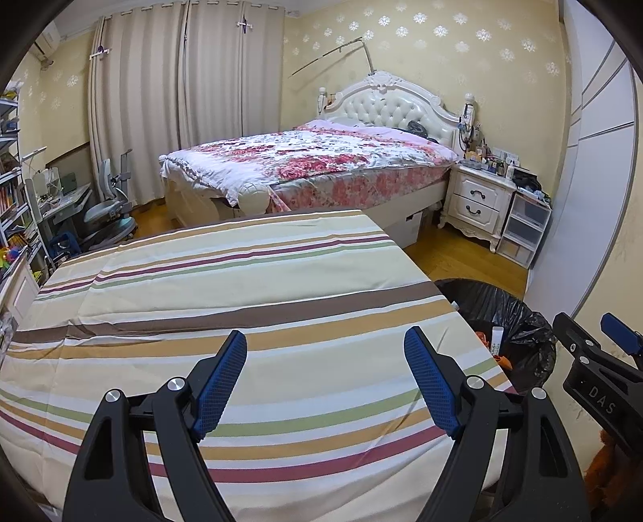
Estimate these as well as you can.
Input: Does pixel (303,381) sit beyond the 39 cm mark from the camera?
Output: No.
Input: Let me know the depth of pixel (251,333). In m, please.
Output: 0.247 m.
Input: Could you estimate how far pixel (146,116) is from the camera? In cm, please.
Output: 172.7 cm.
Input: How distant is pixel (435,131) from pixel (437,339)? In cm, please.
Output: 226.6 cm.
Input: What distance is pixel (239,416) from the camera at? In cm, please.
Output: 17.1 cm.
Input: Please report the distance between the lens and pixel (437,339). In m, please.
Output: 0.238 m.
